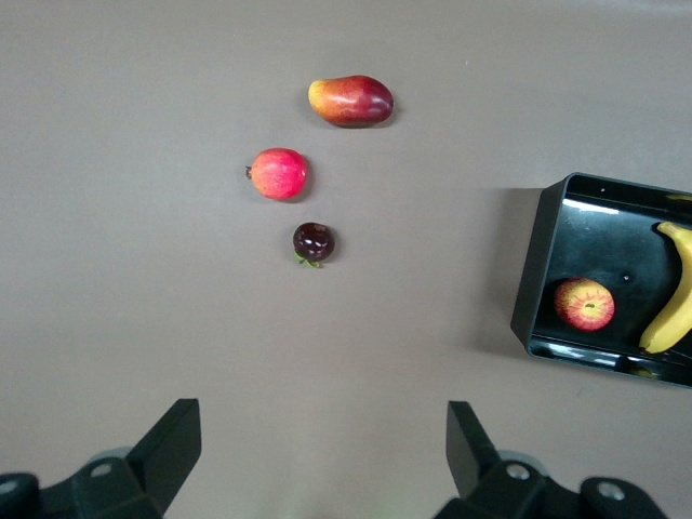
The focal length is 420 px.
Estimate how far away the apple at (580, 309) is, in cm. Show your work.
Physical size ≈ 6.7 cm
Edges: (572, 325), (596, 282)
Size in the image = √((596 − 572)² + (325 − 282)²) = 49 px
Distance = focal length × physical size / size in the image = 420 × 6.7 / 49 = 57.4 cm
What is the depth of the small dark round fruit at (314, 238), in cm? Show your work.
Physical size ≈ 6.2 cm
Edges: (314, 223), (314, 265)
Size in the image = 265 − 223 = 42 px
Distance = focal length × physical size / size in the image = 420 × 6.2 / 42 = 62.0 cm
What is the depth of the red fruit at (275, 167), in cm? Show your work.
Physical size ≈ 7.6 cm
Edges: (260, 152), (299, 191)
Size in the image = √((299 − 260)² + (191 − 152)²) = 55 px
Distance = focal length × physical size / size in the image = 420 × 7.6 / 55 = 58.0 cm
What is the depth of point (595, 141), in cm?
60.8
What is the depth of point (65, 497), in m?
0.100
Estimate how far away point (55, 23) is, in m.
0.655
